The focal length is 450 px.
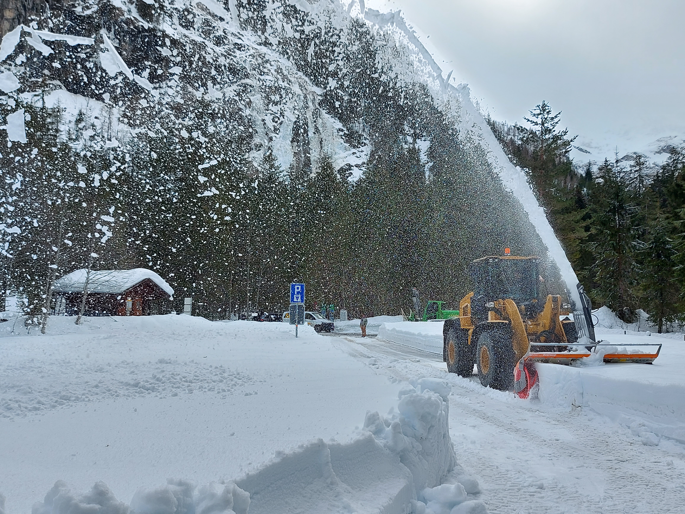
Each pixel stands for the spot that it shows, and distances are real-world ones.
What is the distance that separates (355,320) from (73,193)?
30026 millimetres

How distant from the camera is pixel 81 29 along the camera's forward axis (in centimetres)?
4703

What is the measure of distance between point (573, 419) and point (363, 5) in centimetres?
1141

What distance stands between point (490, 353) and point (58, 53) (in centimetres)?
3568

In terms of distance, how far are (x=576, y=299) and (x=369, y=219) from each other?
41.8 metres

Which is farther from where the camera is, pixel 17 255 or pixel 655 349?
pixel 17 255

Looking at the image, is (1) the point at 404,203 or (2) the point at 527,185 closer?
(2) the point at 527,185

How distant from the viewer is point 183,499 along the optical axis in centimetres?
220

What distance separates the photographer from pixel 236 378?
710cm

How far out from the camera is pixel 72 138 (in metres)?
22.9

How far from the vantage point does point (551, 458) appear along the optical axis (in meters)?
4.74

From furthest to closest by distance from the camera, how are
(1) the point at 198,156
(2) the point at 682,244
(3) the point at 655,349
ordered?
(1) the point at 198,156
(2) the point at 682,244
(3) the point at 655,349

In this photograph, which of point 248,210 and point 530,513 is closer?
point 530,513

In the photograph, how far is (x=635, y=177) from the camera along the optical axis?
172ft

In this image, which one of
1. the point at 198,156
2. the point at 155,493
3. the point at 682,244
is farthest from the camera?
the point at 198,156

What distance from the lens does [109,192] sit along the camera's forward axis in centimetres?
2656

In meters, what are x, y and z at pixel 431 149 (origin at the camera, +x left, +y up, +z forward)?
(-7.45, 9.03, 37.72)

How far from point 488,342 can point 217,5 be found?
59.7 meters

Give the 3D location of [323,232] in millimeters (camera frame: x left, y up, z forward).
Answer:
(2123, 2704, 49125)

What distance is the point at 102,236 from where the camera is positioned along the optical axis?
1714cm

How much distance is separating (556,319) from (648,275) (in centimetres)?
2501

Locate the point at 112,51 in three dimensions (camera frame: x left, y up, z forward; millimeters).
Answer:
(25759, 23068, 50562)

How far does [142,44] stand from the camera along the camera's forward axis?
5594 cm
